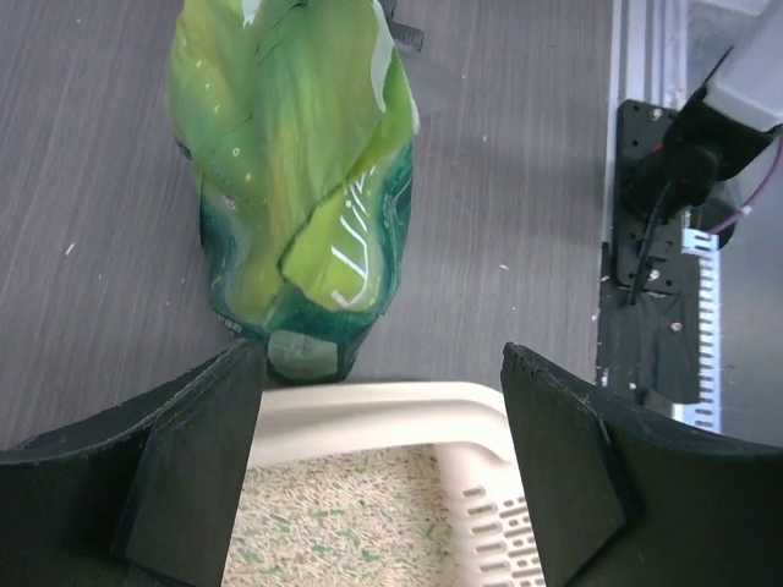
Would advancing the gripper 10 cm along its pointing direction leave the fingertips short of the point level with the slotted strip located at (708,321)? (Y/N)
Y
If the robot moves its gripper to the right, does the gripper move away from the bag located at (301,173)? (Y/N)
Y
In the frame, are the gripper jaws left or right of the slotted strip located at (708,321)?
left
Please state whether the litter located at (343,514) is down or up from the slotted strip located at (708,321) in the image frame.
down
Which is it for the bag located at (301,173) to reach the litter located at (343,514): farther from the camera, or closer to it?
farther
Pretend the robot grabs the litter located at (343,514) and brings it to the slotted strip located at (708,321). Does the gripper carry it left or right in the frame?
right
